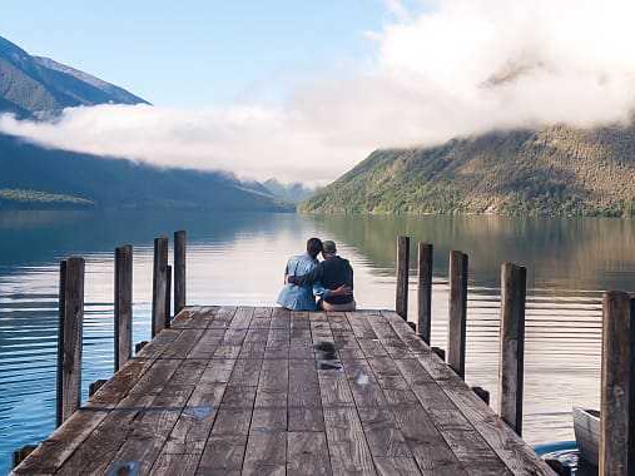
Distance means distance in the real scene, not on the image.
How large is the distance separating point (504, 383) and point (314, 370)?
98.0 inches

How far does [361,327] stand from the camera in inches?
656

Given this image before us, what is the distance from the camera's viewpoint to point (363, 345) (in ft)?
47.7

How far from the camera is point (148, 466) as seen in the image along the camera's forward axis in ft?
24.9

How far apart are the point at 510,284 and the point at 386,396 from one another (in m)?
1.97

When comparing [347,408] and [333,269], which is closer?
[347,408]

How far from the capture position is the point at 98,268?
4557 centimetres

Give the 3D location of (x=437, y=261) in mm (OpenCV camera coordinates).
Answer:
(7358, 1422, 59228)

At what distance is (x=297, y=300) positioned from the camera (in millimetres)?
18951

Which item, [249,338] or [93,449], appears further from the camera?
[249,338]

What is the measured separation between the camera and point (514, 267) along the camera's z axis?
11.2 meters

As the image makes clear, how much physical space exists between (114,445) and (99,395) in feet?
6.81

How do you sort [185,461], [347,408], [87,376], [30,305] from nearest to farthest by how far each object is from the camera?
1. [185,461]
2. [347,408]
3. [87,376]
4. [30,305]

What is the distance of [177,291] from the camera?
20393mm

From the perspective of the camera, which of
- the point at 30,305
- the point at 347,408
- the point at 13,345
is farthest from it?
the point at 30,305

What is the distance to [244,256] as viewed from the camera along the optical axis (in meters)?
60.5

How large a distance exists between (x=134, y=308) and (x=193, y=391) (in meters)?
19.6

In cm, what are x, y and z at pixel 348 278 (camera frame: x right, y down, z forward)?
(62, 81, 1908)

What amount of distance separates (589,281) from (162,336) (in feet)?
107

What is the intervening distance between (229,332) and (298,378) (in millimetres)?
4452

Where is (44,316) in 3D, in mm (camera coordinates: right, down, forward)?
(-7949, 2280, 27741)

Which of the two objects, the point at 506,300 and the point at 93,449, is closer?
the point at 93,449

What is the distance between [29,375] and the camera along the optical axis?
61.3ft
